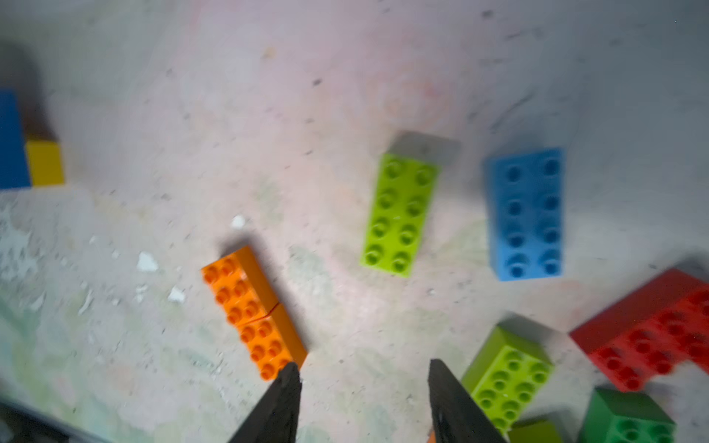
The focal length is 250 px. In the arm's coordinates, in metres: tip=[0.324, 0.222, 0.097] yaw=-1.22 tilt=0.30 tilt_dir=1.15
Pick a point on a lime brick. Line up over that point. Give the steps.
Lime brick: at (407, 177)
Going straight down, the gripper lands at: (385, 273)
Error right in the picture ~ 0.012 m
Error up in the picture ~ 0.064 m
Picture right, in the arm's axes = (cos(yaw), sin(yaw)) = (cos(-1.22), sin(-1.22)) = (0.344, -0.939)
Picture up, in the arm's axes = (-sin(yaw), cos(yaw)) = (0.939, 0.344)
Move = error right * picture right + error up * picture up = 0.012 * (0.344, -0.939) + 0.064 * (0.939, 0.344) = (0.064, 0.011) m
New position = tip + move = (0.324, 0.222) + (0.064, 0.011) = (0.388, 0.233) m
Distance to move = sqrt(0.064**2 + 0.011**2) = 0.065 m
Lined up before the move (within 0.02 m)? 0.065 >= 0.02, so no
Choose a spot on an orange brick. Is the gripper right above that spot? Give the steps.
Orange brick: at (269, 336)
Going straight down, the gripper lands at: (385, 273)
Error right in the picture ~ -0.082 m
Error up in the picture ~ -0.046 m
Picture right, in the arm's axes = (cos(yaw), sin(yaw)) = (cos(-1.22), sin(-1.22)) = (0.344, -0.939)
Picture up, in the arm's axes = (-sin(yaw), cos(yaw)) = (0.939, 0.344)
Move = error right * picture right + error up * picture up = -0.082 * (0.344, -0.939) + (-0.046) * (0.939, 0.344) = (-0.071, 0.061) m
New position = tip + move = (0.324, 0.222) + (-0.071, 0.061) = (0.253, 0.283) m
Distance to move = sqrt((-0.071)**2 + 0.061**2) = 0.094 m
Lined up (within 0.02 m)? 0.094 >= 0.02, so no
